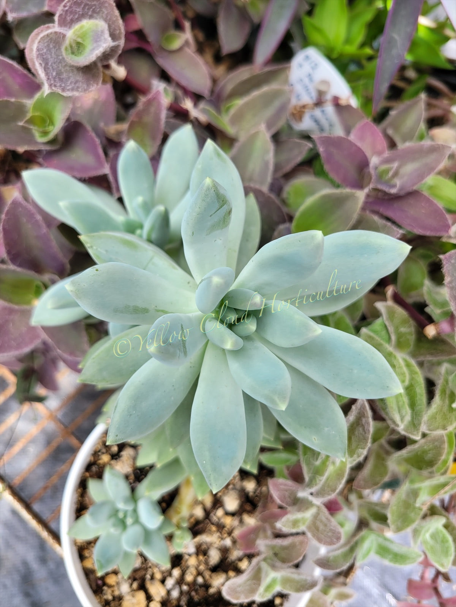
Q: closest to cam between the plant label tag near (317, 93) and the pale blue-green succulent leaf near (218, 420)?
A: The pale blue-green succulent leaf
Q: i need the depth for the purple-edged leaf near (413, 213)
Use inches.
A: Around 9.1 inches
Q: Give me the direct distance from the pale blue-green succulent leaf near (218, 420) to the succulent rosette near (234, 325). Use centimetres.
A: Around 3.3 centimetres
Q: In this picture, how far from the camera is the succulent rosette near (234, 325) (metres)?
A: Around 0.179 metres
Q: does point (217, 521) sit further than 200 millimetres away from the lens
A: Yes
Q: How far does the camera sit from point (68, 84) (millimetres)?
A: Around 220 millimetres
